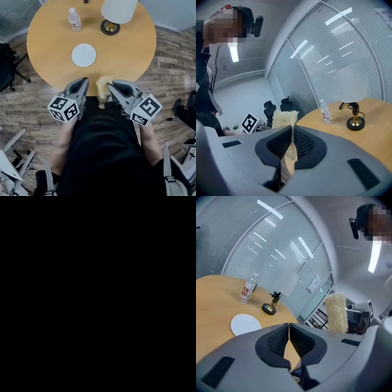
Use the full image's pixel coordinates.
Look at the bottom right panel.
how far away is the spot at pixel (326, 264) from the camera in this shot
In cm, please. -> around 154.3 cm
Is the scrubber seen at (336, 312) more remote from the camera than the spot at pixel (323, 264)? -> no
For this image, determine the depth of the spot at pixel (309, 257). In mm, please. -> around 1113 mm
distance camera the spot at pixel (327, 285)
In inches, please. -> around 87.9 in
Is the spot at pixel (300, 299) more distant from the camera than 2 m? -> no
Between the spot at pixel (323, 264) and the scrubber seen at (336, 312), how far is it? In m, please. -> around 1.760 m
